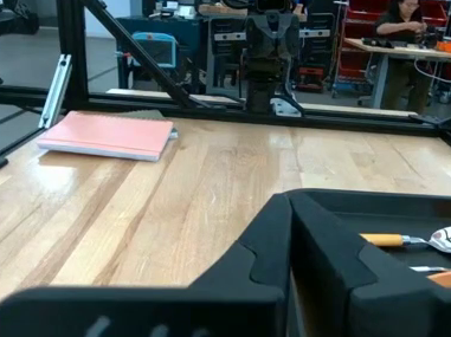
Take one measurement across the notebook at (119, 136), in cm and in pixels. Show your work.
True span ≈ 18.4 cm
Opposite edges: (49, 129), (165, 142)
Span in the image = sqrt((165 - 49)^2 + (142 - 129)^2) = 117 px
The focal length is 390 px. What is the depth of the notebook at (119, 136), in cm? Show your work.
Depth = focal length * true span / span in the image = 390 * 18.4 / 117 = 61.3 cm
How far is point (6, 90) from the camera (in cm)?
75.0
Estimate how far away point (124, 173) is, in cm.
51.0
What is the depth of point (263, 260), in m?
0.067
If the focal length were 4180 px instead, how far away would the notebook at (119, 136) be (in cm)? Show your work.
Depth = focal length * true span / span in the image = 4180 * 18.4 / 117 = 657.4 cm
